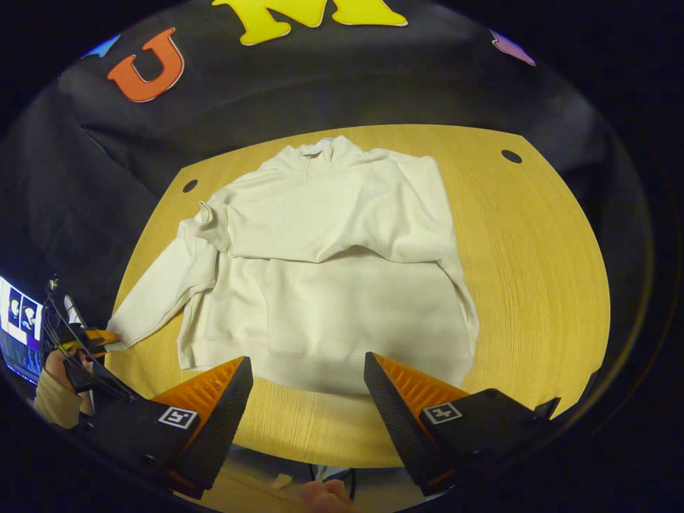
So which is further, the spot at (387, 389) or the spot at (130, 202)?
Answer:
The spot at (130, 202) is deeper.
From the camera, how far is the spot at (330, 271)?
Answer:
312mm, roughly.
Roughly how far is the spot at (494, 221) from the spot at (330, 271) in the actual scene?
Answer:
My estimate is 286mm.
